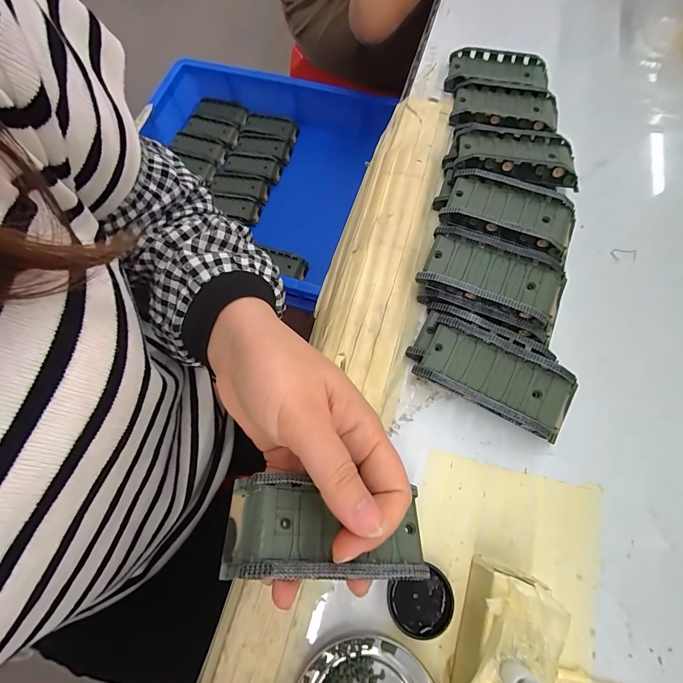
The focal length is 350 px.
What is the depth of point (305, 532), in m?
0.161
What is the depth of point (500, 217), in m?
0.259
